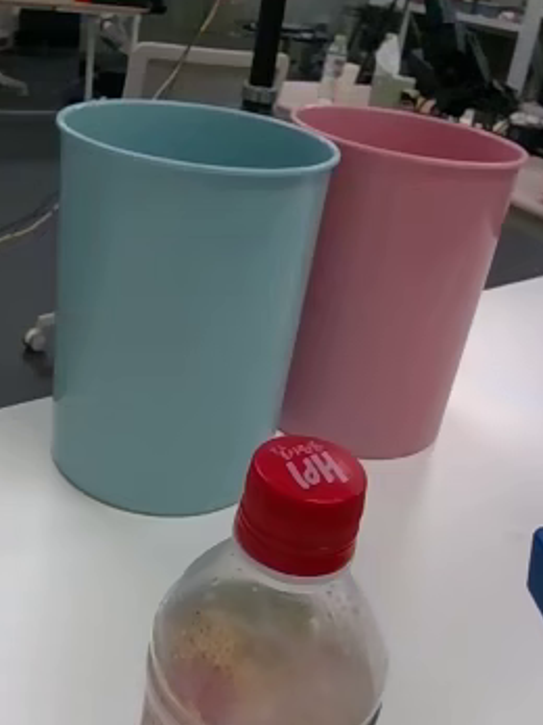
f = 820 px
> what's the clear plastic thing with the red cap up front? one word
Bottle
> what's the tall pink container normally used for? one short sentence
It's normally used for holding rubbish.
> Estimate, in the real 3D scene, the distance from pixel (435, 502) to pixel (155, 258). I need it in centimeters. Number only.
27.0
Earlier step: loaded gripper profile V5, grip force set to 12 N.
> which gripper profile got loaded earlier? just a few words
Profile V5
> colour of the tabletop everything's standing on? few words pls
White
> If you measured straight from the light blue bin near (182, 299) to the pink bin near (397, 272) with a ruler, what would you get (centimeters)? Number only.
16.2
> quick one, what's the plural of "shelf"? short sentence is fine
The plural of "shelf" is "shelves".
